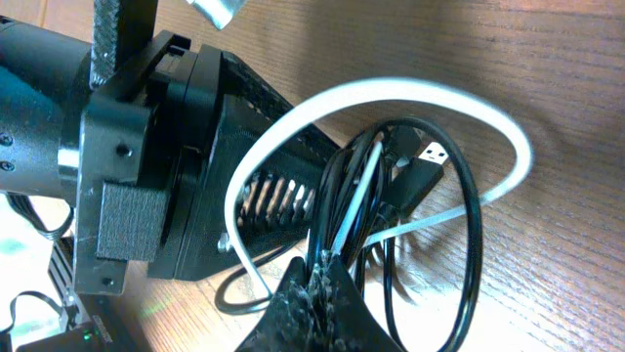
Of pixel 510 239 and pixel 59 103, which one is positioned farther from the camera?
pixel 510 239

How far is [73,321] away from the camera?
37.1 cm

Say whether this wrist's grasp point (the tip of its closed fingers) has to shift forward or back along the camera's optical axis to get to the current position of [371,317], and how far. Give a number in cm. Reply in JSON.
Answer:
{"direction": "back", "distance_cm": 3.0}

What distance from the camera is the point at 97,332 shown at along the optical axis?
0.34 metres

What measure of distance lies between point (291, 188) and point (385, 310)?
0.10 m

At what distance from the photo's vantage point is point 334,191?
113 mm

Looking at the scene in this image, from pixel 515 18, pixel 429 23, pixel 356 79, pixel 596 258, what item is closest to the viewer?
pixel 596 258

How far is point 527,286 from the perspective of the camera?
14.2cm

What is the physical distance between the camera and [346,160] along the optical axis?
118mm

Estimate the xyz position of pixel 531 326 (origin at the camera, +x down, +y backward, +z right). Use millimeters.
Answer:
(68, -140, 99)

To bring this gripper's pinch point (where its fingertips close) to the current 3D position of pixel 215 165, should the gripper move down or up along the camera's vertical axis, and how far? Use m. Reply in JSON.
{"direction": "up", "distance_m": 0.038}

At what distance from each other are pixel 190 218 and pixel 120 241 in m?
0.02

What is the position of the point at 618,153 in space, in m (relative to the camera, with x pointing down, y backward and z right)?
(-0.009, -0.126, 0.124)

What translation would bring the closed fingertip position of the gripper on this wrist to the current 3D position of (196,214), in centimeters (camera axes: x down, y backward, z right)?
(-2.2, -0.8, -3.6)

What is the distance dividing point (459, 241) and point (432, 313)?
0.135 ft

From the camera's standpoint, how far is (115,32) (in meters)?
0.09

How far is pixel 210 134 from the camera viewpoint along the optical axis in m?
0.10

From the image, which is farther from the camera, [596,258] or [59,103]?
[596,258]

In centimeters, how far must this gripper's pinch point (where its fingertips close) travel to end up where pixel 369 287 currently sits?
10.3

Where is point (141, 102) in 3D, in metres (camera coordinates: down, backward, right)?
(-0.019, -0.081, -0.043)

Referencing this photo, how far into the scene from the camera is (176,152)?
9.4 cm

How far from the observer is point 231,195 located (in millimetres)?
98

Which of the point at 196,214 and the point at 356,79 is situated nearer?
the point at 196,214

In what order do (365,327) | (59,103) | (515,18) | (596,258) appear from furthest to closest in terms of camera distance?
1. (515,18)
2. (596,258)
3. (59,103)
4. (365,327)

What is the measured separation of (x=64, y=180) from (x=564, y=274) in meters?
0.19

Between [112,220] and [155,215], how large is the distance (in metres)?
0.01

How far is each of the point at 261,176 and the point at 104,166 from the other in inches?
1.85
